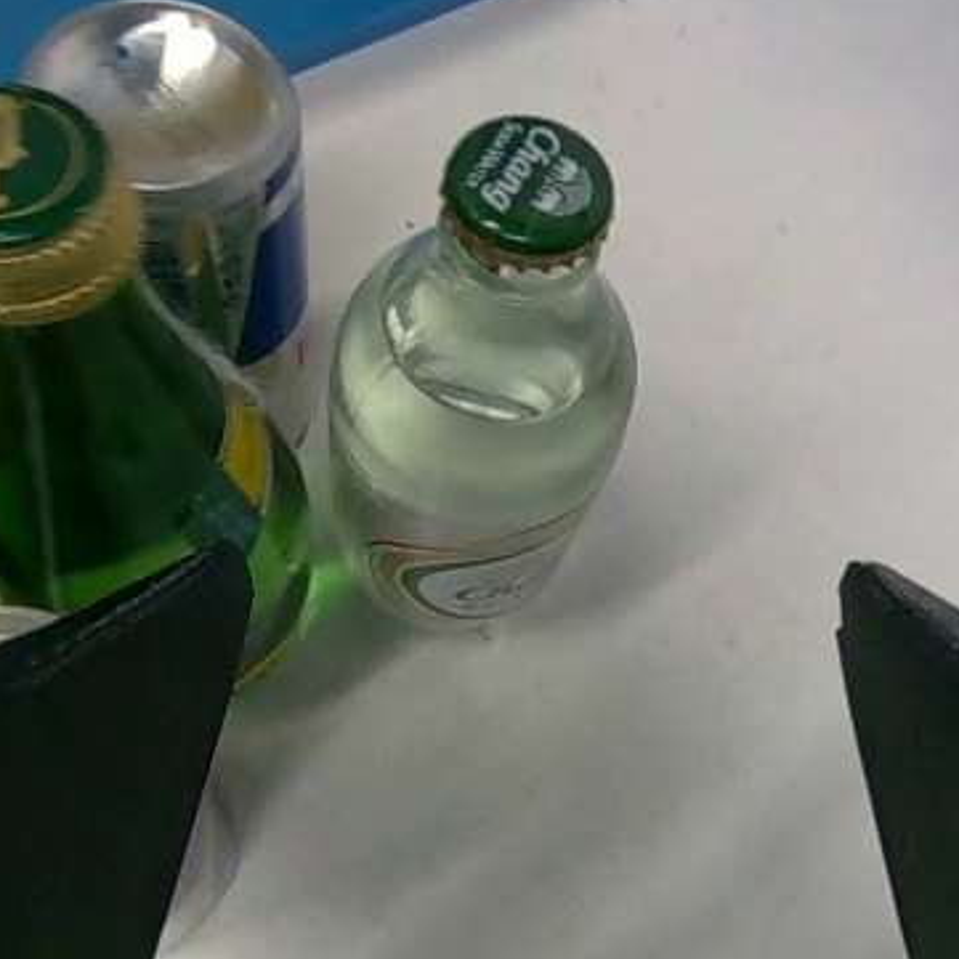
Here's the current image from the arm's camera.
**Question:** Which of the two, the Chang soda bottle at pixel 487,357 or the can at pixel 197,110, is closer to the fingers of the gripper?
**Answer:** Chang soda bottle

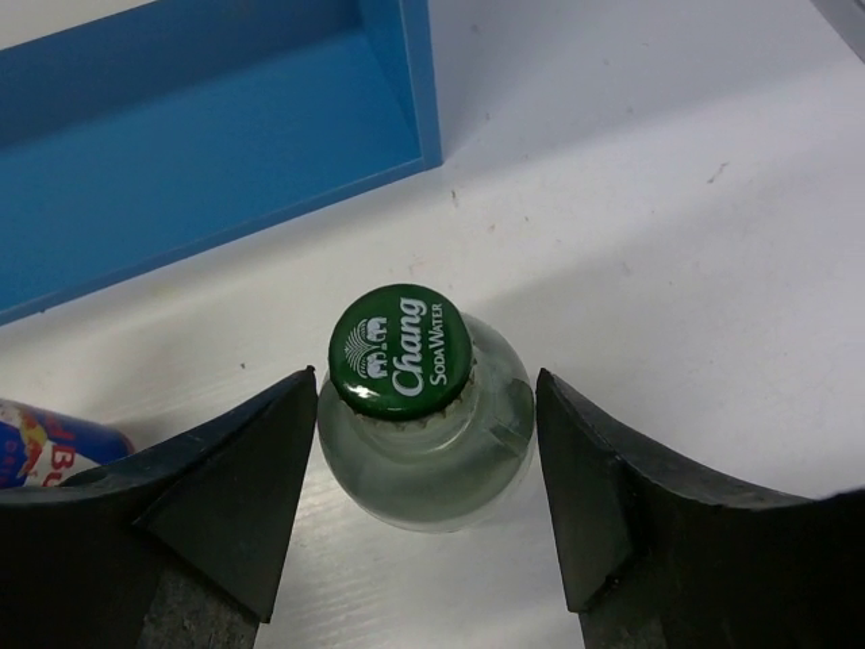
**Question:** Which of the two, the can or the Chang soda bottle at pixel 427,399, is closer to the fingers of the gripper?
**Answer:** Chang soda bottle

